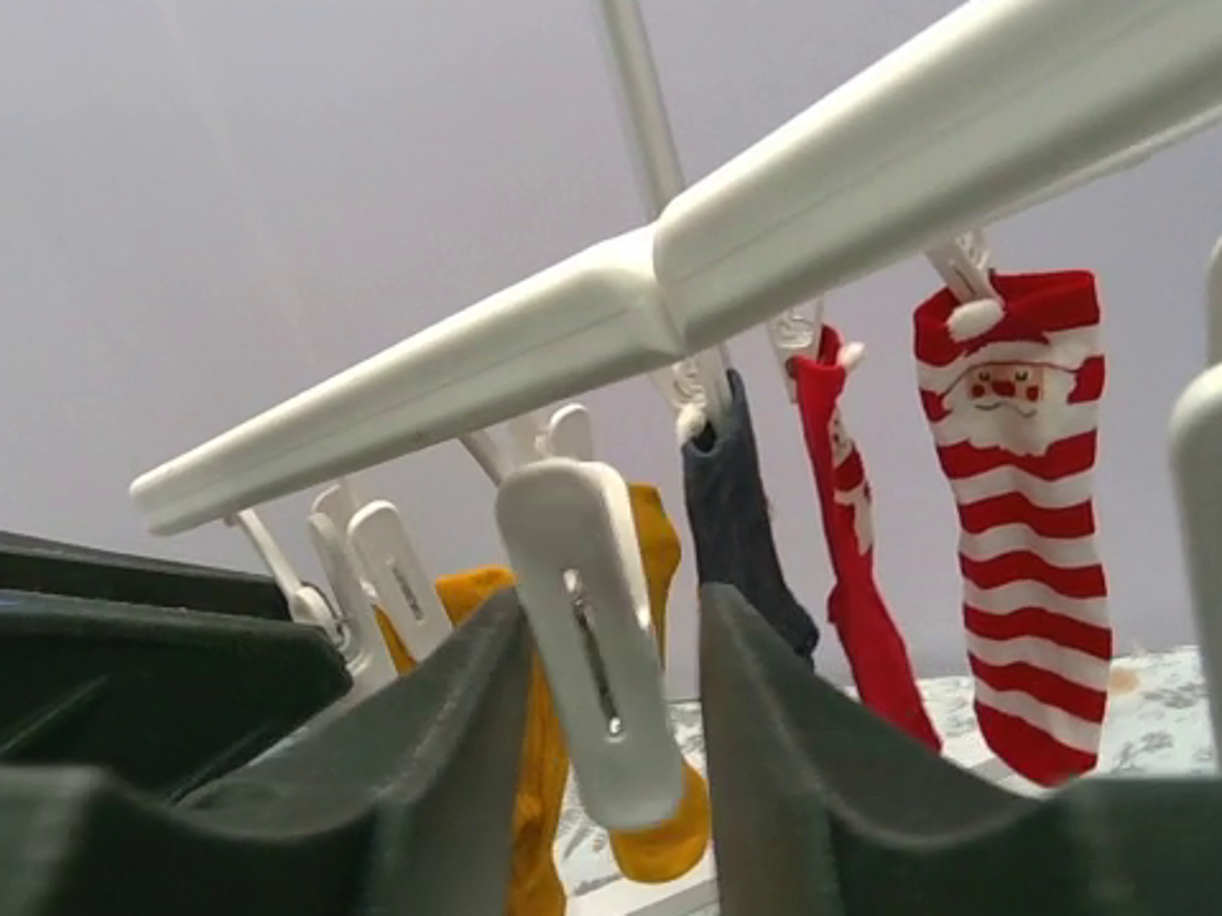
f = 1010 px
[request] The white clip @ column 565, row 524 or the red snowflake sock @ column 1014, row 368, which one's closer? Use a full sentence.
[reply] Between the red snowflake sock @ column 1014, row 368 and the white clip @ column 565, row 524, the one more in the foreground is the white clip.
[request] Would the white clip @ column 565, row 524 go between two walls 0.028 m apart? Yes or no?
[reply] Yes
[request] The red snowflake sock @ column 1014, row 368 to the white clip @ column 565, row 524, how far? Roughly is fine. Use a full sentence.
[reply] In the real scene, the red snowflake sock @ column 1014, row 368 and the white clip @ column 565, row 524 are separated by 0.33 m, point to point.
